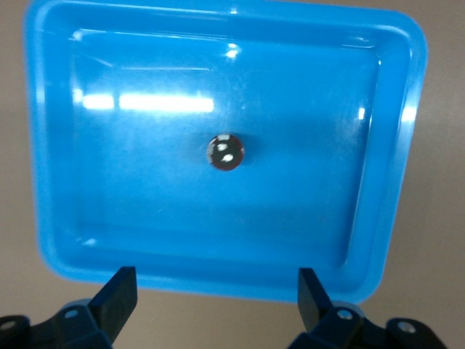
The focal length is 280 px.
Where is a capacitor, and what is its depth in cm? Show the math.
Pixel: (226, 152)
Edge pixels: (213, 165), (239, 139)
Size in the image = √((239 − 213)² + (165 − 139)²) = 37 px
Real size ≈ 3.0 cm
Distance = focal length × real size ÷ size in the image = 280 × 3.0 ÷ 37 = 22.7 cm
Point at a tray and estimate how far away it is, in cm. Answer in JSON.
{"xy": [131, 189], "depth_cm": 28.7}
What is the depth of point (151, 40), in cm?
25.7
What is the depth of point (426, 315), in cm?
30.8
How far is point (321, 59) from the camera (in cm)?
25.7
